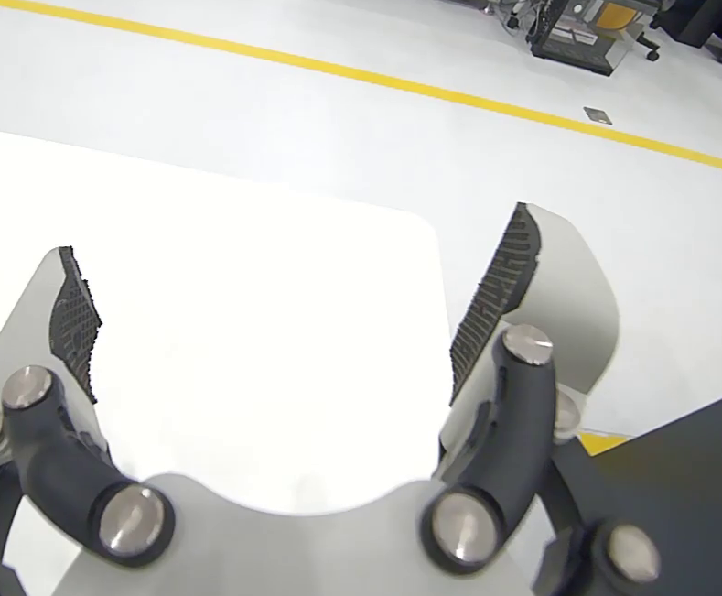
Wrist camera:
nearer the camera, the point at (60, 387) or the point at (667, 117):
the point at (60, 387)
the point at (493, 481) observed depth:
7.6 cm
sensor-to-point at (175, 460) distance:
29.2 cm
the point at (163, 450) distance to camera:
29.2 cm
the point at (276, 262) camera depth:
39.4 cm
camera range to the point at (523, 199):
162.1 cm
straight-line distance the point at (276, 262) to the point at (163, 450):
17.5 cm
